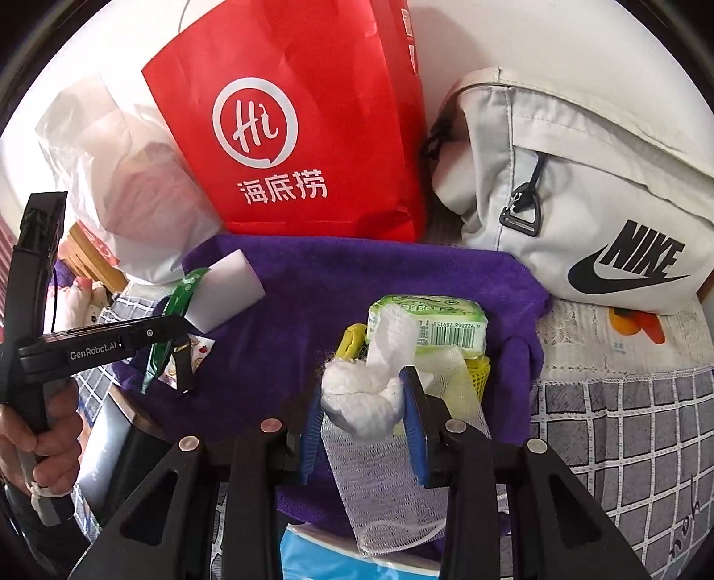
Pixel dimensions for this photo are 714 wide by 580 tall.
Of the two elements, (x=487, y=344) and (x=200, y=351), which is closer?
(x=487, y=344)

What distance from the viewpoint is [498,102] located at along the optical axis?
0.13 meters

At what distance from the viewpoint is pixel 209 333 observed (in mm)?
247

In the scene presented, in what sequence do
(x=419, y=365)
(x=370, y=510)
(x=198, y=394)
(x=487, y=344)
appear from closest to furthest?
(x=370, y=510), (x=419, y=365), (x=487, y=344), (x=198, y=394)

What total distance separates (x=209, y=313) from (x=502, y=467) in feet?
0.87

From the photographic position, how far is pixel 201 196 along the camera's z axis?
0.29 metres

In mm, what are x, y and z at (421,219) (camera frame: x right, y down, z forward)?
(53, -77, 239)

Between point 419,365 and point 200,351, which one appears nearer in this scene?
point 419,365

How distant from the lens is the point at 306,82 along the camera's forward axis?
0.14 meters

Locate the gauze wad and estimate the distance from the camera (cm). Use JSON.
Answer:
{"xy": [362, 397], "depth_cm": 10.1}

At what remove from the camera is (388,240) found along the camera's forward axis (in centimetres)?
22.9

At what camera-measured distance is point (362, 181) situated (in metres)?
0.20

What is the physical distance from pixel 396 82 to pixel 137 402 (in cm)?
31.3

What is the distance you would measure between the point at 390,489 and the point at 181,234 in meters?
0.34

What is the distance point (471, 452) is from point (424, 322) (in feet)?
0.34

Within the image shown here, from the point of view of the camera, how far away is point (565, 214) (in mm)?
148

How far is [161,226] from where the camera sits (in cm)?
25.4

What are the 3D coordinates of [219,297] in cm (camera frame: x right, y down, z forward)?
(-13.7, -0.6, 23.7)
